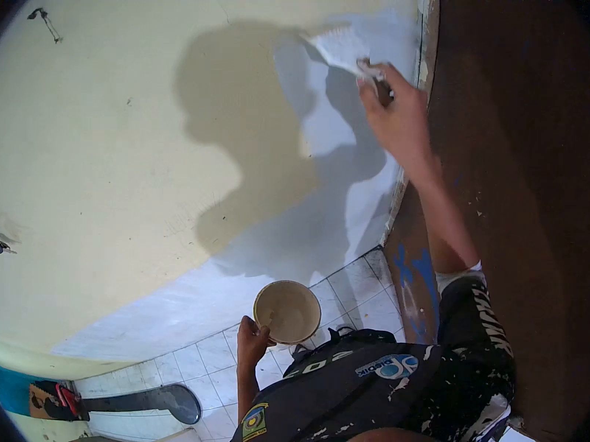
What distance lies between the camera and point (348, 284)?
1494 mm

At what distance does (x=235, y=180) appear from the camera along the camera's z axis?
45.8 cm

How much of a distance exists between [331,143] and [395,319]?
1322 millimetres

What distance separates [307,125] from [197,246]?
417mm

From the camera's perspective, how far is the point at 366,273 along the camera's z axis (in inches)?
58.56

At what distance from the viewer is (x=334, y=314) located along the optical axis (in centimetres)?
143.2

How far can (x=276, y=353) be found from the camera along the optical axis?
1.415 meters

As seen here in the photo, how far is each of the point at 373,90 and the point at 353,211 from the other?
65.9 centimetres

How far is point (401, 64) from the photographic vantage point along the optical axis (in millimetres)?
418

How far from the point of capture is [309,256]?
1.060 m

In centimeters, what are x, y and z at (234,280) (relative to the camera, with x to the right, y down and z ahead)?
(-24.2, 23.9, 87.1)

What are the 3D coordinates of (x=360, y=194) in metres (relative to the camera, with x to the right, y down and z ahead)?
(0.228, -0.093, 0.766)

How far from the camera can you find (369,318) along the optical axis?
136.5 cm

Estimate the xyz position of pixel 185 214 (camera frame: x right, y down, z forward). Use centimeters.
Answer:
(-24.4, -1.4, 46.6)

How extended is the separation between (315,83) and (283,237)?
51.5cm

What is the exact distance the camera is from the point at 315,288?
1.566 meters
